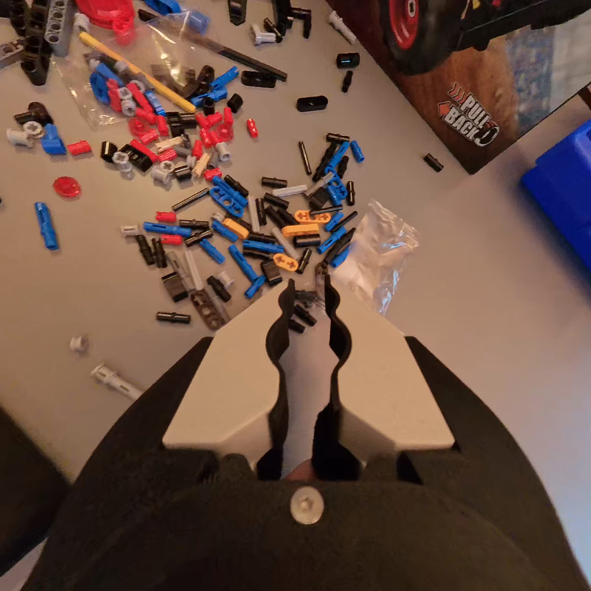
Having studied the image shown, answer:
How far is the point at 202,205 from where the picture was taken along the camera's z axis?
174 mm

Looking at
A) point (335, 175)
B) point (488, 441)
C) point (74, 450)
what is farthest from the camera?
point (335, 175)

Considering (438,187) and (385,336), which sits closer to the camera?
(385,336)

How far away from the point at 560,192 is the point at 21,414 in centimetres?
35.0

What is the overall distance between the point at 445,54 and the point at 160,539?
0.272m

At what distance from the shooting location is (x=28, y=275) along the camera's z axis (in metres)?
0.148

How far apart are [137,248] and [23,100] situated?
100 millimetres

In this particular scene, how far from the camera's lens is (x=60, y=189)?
0.515ft

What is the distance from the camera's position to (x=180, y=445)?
0.205 ft

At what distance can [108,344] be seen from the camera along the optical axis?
148 mm

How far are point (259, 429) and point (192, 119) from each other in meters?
0.183

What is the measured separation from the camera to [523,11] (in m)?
0.151

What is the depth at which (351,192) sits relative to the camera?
19.2 centimetres

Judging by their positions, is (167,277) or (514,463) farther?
(167,277)

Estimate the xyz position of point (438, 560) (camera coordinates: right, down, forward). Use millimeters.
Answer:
(22, 40, 40)

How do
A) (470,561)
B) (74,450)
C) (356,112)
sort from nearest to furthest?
(470,561) < (74,450) < (356,112)

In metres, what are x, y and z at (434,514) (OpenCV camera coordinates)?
(0.024, 0.037, 0.045)

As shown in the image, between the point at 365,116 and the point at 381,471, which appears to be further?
the point at 365,116

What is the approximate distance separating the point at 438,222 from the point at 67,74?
24.7cm

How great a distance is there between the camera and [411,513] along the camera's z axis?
46 millimetres

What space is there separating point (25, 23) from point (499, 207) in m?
0.322

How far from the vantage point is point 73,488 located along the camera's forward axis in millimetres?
56

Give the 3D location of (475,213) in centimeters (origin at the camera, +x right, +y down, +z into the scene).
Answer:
(14.1, -6.3, 21.7)
